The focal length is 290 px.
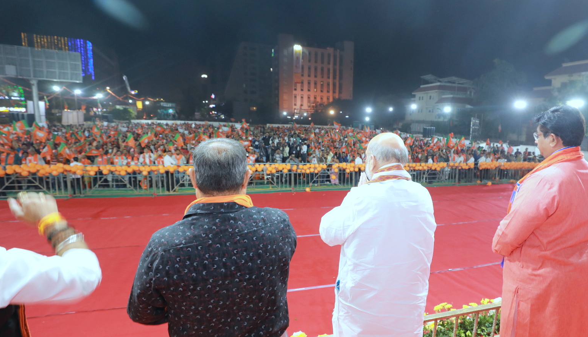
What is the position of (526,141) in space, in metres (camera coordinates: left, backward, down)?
(-20.89, -25.87, -2.43)

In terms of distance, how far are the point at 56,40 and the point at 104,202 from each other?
87982mm

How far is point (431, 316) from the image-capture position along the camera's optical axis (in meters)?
2.26

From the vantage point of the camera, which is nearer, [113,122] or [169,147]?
[169,147]

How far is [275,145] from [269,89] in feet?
220

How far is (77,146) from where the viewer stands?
11011 millimetres

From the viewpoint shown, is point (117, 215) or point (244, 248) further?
point (117, 215)

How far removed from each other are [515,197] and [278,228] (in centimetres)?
163

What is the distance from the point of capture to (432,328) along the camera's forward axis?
263cm

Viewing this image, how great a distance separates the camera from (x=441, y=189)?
10342mm

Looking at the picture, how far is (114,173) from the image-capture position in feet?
30.7

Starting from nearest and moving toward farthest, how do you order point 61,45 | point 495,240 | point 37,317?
point 495,240
point 37,317
point 61,45

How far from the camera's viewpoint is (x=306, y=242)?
5254 millimetres

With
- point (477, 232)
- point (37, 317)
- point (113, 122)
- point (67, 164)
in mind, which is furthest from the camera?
point (113, 122)

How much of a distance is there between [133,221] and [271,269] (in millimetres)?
6137

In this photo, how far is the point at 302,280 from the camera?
3.98 meters

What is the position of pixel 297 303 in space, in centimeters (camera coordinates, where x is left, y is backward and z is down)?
(-4, -345, 162)

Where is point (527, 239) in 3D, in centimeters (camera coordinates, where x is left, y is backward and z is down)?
(-145, -180, 44)

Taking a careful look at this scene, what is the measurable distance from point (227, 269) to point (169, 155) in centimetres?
890

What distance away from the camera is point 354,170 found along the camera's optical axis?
32.4 ft

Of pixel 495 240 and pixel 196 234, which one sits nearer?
pixel 196 234

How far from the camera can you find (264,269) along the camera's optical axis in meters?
1.24

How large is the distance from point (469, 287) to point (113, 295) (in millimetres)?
4565
